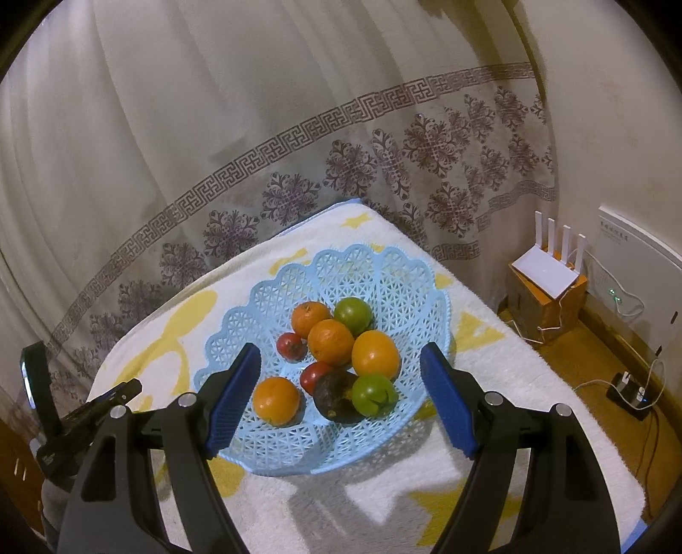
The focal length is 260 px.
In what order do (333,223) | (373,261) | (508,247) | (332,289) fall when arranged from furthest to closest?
(508,247) > (333,223) > (332,289) > (373,261)

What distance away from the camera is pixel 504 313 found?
35.73 inches

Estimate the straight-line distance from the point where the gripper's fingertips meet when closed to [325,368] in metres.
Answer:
0.072

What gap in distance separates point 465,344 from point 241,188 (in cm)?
51.4

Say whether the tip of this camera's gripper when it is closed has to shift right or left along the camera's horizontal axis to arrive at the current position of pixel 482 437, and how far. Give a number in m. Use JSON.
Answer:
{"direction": "right", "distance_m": 0.040}

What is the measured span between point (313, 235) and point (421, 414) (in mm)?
328

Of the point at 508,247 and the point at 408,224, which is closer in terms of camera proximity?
the point at 408,224

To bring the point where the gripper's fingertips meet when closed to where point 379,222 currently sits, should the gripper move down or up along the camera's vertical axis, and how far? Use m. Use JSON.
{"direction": "up", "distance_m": 0.121}

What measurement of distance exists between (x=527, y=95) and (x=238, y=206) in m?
0.825

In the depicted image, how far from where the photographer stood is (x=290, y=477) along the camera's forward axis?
0.152m

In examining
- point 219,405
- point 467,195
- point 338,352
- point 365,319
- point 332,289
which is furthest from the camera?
point 467,195

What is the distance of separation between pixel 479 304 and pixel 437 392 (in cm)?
14.2

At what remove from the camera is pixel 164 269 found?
542mm

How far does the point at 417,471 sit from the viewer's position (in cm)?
12.4

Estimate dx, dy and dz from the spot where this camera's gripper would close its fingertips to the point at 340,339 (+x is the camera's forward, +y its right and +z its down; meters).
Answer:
(0.071, 0.001, 0.010)

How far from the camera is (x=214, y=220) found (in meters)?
0.522

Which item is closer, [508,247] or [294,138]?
[294,138]

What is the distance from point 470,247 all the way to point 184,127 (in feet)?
2.337

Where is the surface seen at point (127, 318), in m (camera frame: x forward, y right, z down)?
(0.563, -0.599, 0.109)

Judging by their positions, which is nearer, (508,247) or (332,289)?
(332,289)

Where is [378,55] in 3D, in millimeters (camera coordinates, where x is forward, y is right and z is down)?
(357, 76, -425)

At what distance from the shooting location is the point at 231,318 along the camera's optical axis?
25.3 centimetres

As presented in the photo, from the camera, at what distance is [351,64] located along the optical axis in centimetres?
35.8

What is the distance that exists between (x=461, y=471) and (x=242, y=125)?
1.972 ft

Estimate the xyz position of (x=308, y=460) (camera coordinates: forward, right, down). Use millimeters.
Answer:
(131, -18, 109)

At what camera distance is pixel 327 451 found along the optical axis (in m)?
0.140

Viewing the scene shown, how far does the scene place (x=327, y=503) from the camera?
0.414ft
